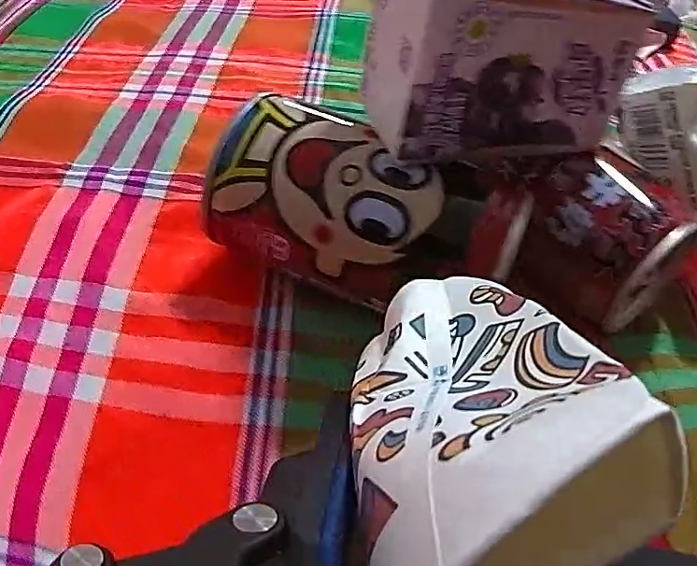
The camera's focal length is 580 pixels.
Which has more distance from the camera: the crushed white paper cup @ (498, 446) or the plaid blanket @ (3, 260)?
the plaid blanket
Work out how far the crushed red can @ (582, 232) is from the camera's viewpoint. Use cm. No need to be exact.
16 centimeters
Compute the depth of pixel (136, 231) in camera coordinates. Use cm. No need to be exact.
18 centimeters
Of the red cartoon-face can @ (320, 204) and pixel (67, 176), which one is farther from the camera?
pixel (67, 176)
Between the crushed red can @ (582, 232) and the purple carton @ (498, 63), how far is it (cm)? No need to be exact.
6 centimeters
What is the depth value of pixel (282, 478) (cm)? No need to be exact.
9 centimeters
Which lies at a shorter distance from the camera: the white carton @ (680, 138) or the purple carton @ (498, 63)?
the purple carton
Check whether the distance from the camera to pixel (336, 336) exceeds 8.3 centimeters. Reply YES or NO.
YES
